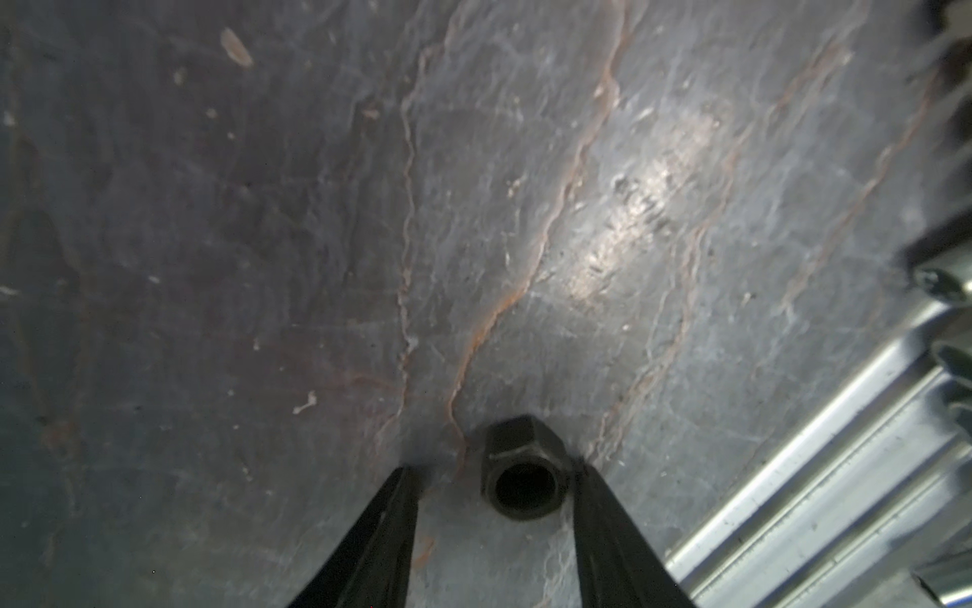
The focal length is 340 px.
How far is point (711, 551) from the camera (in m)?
0.11
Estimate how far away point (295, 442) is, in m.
0.09
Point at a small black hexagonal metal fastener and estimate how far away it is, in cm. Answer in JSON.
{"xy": [524, 459], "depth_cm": 8.0}
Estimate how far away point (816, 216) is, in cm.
7.7
